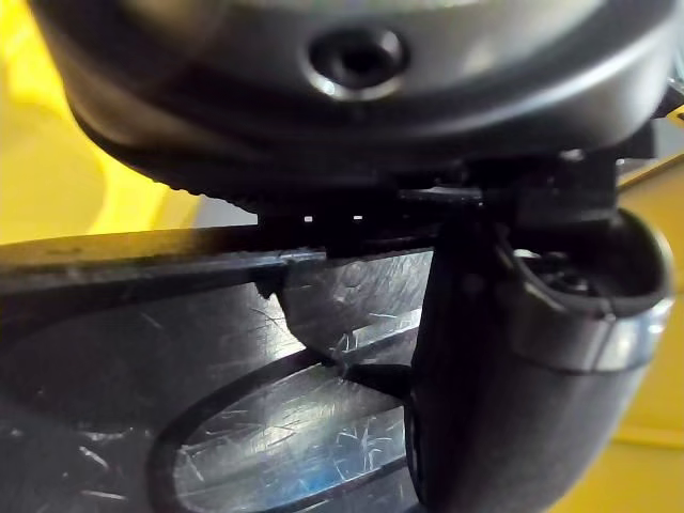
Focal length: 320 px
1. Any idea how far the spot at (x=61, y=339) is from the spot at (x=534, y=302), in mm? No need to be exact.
87
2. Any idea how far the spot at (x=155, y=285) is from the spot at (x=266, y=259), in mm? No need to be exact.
23
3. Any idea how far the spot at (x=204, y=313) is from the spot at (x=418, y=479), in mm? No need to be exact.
67
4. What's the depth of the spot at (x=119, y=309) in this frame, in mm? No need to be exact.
65
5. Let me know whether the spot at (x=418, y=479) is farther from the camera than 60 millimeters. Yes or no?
yes
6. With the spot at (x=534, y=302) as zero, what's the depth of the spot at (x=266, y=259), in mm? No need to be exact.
24
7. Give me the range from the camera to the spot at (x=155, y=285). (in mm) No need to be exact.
66
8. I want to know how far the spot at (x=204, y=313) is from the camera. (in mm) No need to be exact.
73
